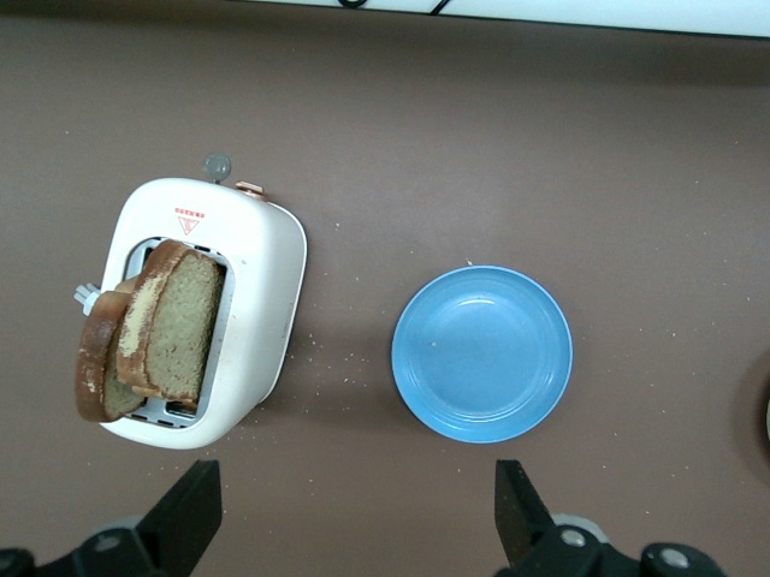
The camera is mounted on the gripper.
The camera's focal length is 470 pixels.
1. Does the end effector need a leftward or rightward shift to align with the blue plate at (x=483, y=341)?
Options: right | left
right
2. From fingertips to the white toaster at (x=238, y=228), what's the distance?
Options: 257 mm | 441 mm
257 mm
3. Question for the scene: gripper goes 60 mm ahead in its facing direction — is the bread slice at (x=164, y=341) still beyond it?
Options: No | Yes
Yes
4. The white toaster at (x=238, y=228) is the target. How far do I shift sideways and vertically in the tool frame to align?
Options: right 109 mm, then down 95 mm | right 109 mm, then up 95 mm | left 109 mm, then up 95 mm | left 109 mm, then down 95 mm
left 109 mm, then up 95 mm
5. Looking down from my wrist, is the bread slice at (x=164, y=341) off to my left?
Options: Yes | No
Yes
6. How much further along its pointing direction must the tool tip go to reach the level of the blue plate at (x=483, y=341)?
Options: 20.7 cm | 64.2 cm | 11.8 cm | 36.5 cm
36.5 cm
